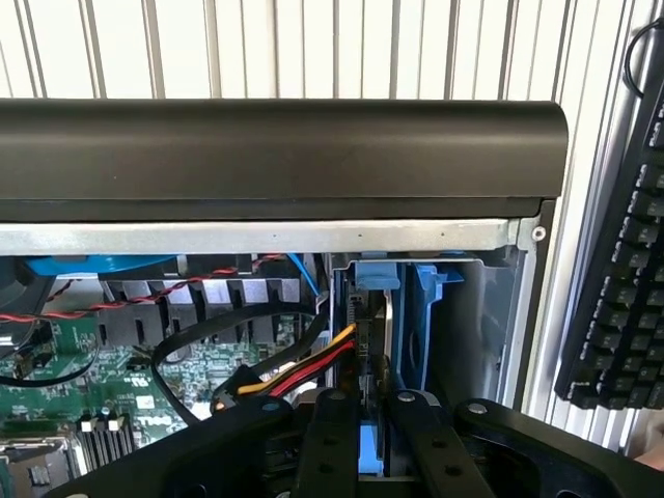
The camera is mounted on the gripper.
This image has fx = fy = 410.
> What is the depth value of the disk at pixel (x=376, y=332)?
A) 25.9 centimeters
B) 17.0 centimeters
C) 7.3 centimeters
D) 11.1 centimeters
B
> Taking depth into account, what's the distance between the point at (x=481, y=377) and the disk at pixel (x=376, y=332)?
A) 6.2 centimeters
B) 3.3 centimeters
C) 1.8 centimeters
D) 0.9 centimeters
A
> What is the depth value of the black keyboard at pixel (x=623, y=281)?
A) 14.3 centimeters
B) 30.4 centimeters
B
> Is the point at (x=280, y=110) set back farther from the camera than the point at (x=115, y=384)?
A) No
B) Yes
A
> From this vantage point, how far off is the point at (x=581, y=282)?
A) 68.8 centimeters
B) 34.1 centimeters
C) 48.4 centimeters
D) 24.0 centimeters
B
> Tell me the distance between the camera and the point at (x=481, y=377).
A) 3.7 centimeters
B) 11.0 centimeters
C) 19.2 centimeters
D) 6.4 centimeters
C
